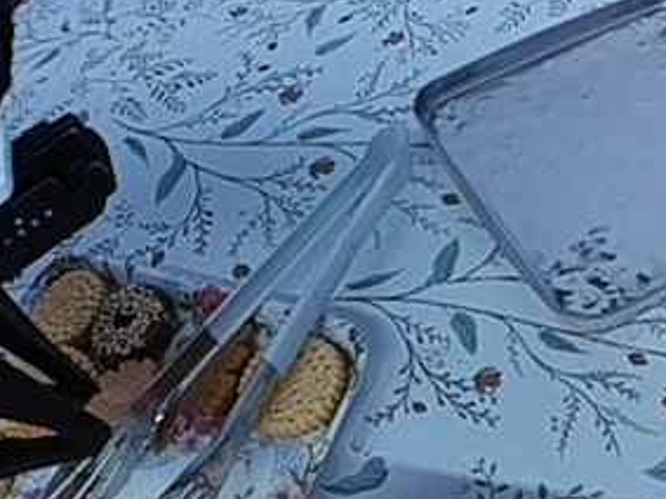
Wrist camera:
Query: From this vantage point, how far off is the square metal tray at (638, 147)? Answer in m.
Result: About 0.370 metres from the camera.
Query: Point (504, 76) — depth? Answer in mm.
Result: I'd estimate 433 millimetres.
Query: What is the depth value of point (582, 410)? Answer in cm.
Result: It's 29.9 centimetres away.
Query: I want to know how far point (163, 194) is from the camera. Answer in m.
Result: 0.467 metres or so.
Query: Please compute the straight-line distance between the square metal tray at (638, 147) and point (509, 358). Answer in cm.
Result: It comes to 13.1 centimetres.
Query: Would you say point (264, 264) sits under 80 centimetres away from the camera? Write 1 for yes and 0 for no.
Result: 1
